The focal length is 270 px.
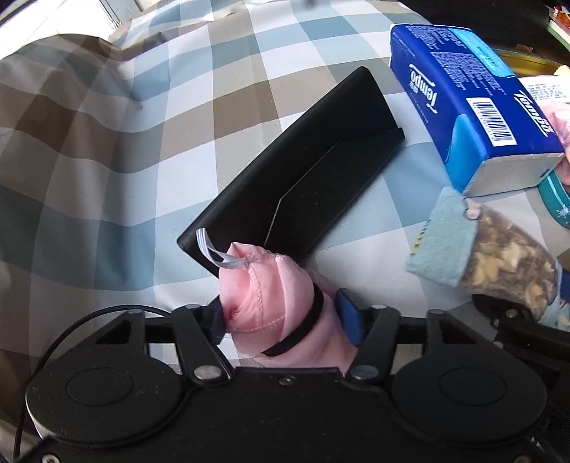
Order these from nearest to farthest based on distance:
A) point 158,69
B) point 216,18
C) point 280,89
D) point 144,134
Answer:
point 280,89 → point 144,134 → point 158,69 → point 216,18

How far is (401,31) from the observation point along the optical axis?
0.161 metres

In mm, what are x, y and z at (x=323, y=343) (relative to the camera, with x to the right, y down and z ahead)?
(16, 51, 114)

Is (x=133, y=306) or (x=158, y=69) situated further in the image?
(x=158, y=69)

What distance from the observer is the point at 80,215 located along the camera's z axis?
0.602 ft

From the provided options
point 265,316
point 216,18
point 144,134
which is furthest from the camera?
point 216,18

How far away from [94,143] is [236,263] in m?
0.232

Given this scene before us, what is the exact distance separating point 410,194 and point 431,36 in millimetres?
140

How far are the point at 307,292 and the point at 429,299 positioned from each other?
8.6 centimetres

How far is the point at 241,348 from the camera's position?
0.112 meters

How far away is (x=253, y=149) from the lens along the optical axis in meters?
0.210

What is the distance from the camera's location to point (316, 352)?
0.112 m

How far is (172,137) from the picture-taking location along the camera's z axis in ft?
0.788

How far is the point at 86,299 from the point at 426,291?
0.251m

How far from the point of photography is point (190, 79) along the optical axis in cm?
27.3

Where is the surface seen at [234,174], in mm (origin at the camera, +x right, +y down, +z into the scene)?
(-43, -46, 206)

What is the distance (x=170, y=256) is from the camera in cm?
19.2

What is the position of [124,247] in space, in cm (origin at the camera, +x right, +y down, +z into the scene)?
(-14.4, 1.4, 20.1)

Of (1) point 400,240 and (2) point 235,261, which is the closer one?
(2) point 235,261

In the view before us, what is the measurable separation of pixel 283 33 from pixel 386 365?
355 mm

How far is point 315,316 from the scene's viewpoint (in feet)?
0.381

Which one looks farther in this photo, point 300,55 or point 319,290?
point 300,55

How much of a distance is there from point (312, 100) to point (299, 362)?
207 mm
